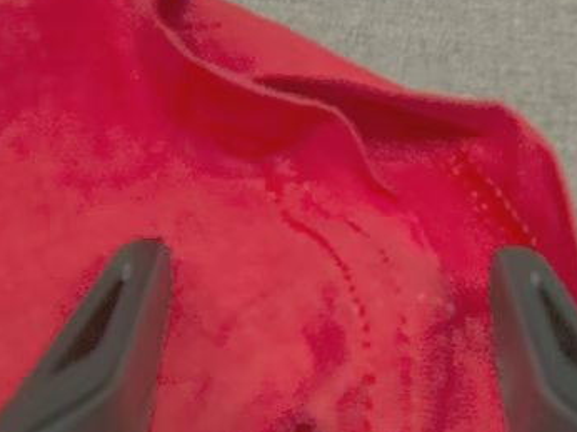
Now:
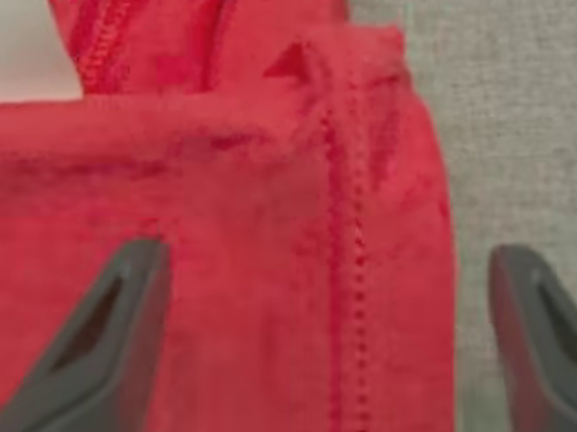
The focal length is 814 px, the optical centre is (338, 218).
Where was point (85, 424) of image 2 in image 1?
on the gripper
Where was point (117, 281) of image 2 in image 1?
on the gripper
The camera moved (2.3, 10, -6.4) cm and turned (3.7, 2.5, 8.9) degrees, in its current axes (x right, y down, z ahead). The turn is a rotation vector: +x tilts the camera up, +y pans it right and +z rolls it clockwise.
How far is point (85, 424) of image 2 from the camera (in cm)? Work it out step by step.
In image 1: it moves with the camera, so can't triangulate
Depth by eye ≈ 7.9 cm
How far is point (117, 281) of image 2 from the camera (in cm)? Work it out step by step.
In image 1: it moves with the camera, so can't triangulate
Depth by eye ≈ 9.6 cm
